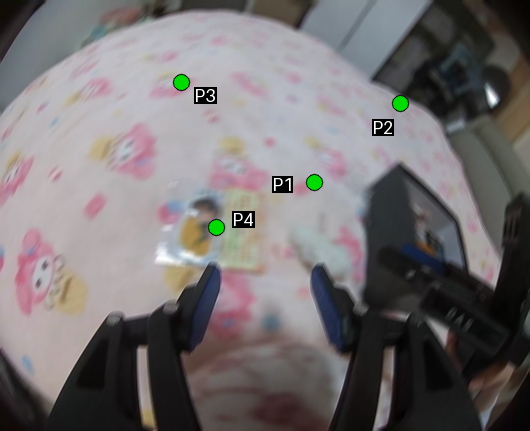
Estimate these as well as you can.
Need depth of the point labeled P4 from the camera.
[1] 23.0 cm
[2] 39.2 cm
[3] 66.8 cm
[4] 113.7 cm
[1]
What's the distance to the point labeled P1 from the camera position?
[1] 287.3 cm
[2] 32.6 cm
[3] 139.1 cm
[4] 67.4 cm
[2]
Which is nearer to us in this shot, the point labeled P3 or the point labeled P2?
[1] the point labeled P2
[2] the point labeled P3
[2]
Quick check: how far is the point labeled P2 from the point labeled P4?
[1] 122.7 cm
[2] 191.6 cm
[1]
